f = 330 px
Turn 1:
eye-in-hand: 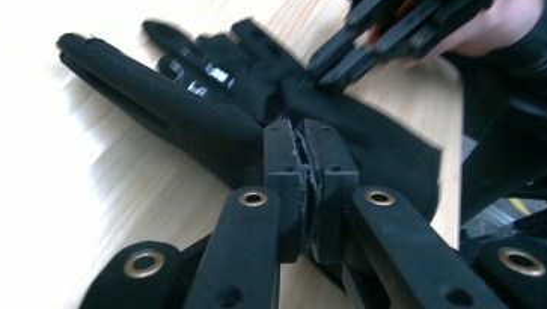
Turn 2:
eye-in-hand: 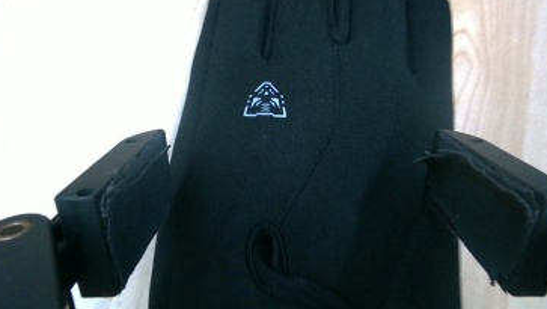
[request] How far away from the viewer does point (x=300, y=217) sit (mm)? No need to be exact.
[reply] 114
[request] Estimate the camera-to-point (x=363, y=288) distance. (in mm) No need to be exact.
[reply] 107
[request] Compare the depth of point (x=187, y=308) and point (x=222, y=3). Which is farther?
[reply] point (x=222, y=3)
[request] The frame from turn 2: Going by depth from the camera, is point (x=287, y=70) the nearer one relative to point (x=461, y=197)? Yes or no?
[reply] No.
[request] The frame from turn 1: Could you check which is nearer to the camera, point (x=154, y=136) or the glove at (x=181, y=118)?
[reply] glove at (x=181, y=118)
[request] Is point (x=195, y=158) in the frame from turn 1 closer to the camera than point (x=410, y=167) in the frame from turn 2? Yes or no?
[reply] No.
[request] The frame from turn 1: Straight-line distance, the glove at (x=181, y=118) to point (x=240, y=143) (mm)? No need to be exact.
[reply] 30
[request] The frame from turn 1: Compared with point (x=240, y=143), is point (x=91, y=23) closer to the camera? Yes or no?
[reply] No.
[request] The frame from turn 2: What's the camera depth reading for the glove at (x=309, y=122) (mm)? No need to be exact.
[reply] 127
